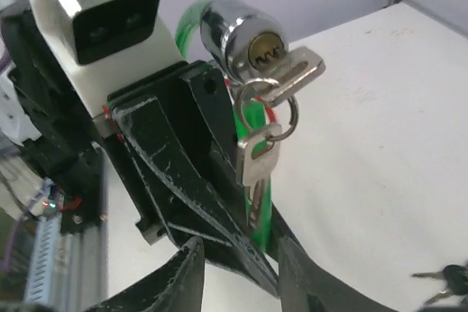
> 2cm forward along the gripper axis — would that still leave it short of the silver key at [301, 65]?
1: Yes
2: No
2
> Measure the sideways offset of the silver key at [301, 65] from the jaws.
Right 1.7cm.
